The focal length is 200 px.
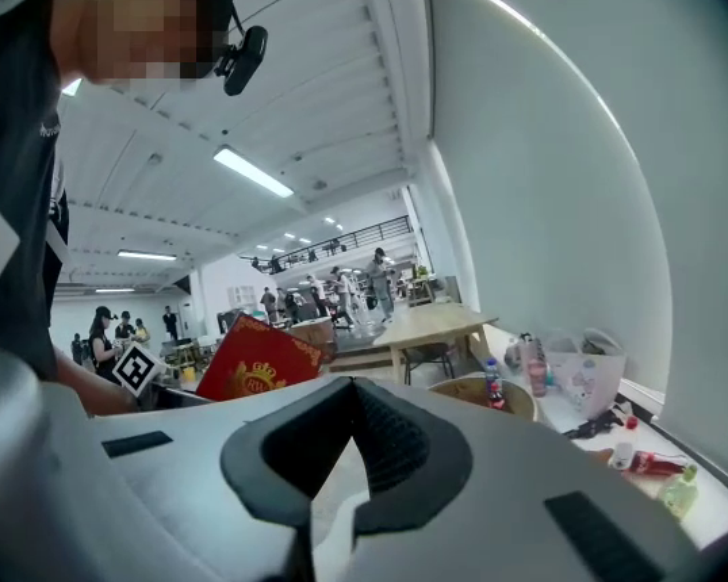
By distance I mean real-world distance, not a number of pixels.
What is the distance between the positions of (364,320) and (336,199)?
2687 millimetres

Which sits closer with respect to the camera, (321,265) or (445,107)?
(445,107)

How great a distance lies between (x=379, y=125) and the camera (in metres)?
1.97

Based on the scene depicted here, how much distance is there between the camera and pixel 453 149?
4.845 ft

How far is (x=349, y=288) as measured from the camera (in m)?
4.52

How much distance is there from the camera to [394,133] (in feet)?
7.11

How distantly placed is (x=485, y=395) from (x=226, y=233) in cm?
486.3

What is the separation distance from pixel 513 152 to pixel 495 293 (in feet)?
3.72

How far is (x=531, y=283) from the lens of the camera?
1015mm

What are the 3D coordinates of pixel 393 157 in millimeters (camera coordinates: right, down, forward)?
(456, -1984, 2704)

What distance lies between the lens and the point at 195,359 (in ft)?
13.27

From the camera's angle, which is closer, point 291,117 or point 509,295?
point 509,295

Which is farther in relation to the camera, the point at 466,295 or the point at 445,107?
the point at 466,295

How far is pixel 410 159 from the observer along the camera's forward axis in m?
2.51

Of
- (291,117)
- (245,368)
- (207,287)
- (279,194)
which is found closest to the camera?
(245,368)

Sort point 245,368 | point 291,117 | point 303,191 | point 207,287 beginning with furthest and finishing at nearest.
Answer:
1. point 207,287
2. point 303,191
3. point 291,117
4. point 245,368

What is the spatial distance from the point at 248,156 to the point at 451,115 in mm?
2144

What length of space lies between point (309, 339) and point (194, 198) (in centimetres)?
287.7

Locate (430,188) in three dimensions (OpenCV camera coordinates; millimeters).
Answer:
(751, -1116, 2058)

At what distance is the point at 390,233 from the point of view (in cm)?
462.9

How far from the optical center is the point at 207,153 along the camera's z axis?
1.59 metres

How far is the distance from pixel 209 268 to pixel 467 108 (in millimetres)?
5602

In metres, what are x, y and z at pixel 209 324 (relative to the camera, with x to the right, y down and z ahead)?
(-3.576, 0.822, 4.027)
